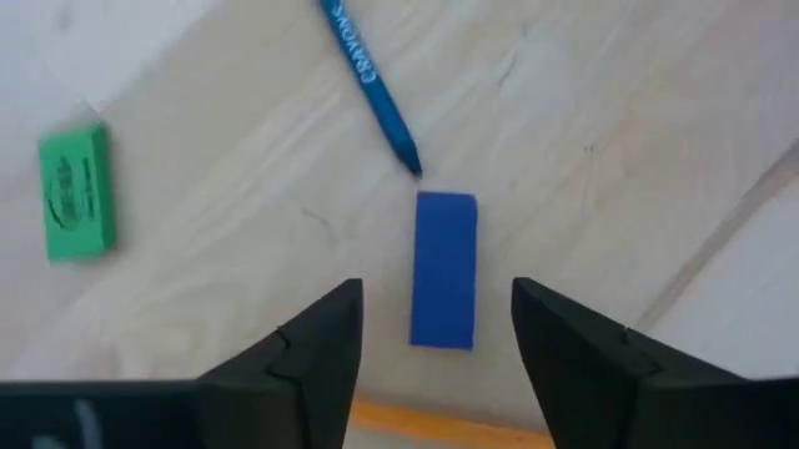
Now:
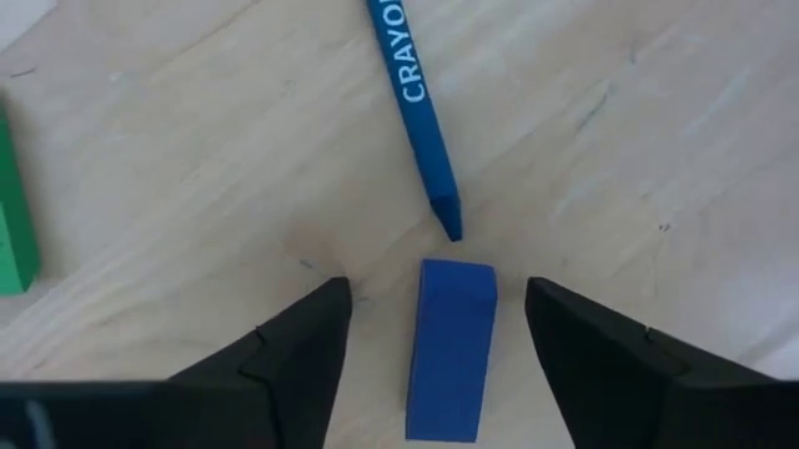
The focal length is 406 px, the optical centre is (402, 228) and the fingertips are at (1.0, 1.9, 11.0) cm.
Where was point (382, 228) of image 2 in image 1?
[363, 178]
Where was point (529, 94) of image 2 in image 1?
[456, 70]
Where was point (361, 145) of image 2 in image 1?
[339, 123]
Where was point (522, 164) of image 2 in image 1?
[462, 118]
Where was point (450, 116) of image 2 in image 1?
[400, 94]
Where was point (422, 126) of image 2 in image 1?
[378, 98]
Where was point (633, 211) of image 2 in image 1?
[558, 140]
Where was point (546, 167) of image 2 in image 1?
[480, 118]
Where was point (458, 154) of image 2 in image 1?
[412, 118]
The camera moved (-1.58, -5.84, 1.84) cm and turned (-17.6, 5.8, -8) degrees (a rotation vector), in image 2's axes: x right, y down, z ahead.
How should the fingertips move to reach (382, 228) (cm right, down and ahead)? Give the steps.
In image 1: (363, 178)
Lens distortion: small
Corrected for the turn = (363, 178) rotated by (17.6, -5.8, 8) degrees = (333, 32)
Parallax in y = 32 - 228 = -196 px
Pixels from centre = 32 - 228 = -196 px
Depth = (focal length × move down - pixels from centre × move ahead) / parallax = (406 × (-5.84) - (-196) × 1.84) / (-196) = (-2371.04 - (-360.64)) / (-196) = -2010.4 / (-196) = 10.3 cm
Right of the camera = (x - centre x) × depth / focal length = (382 - 402) × 10.3 / 406 = -0.5 cm
Down from the camera = (y - centre y) × depth / focal length = (228 - 228) × 10.3 / 406 = 0.0 cm
From the fingertips = (right, down, depth) - fingertips = (-0.5, 0.0, 10.3) - (1.0, 1.9, 11.0) = (-1.5, -1.9, -0.7) cm
If I closed now, would that point be between the fingertips? no
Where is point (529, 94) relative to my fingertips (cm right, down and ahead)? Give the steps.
In image 1: (456, 70)
Lens distortion: small
Corrected for the turn = (456, 70) rotated by (17.6, -5.8, 8) degrees = (456, -87)
Parallax in y = -87 - 94 = -181 px
Pixels from centre = -87 - 228 = -315 px
Depth = (focal length × move down - pixels from centre × move ahead) / parallax = (406 × (-5.84) - (-315) × 1.84) / (-181) = (-2371.04 - (-579.6)) / (-181) = -1791.44 / (-181) = 9.9 cm
Right of the camera = (x - centre x) × depth / focal length = (529 - 402) × 9.9 / 406 = 3.1 cm
Down from the camera = (y - centre y) × depth / focal length = (94 - 228) × 9.9 / 406 = -3.3 cm
From the fingertips = (right, down, depth) - fingertips = (3.1, -3.3, 9.9) - (1.0, 1.9, 11.0) = (2.1, -5.2, -1.1) cm
If I closed now, would that point be between the fingertips? no
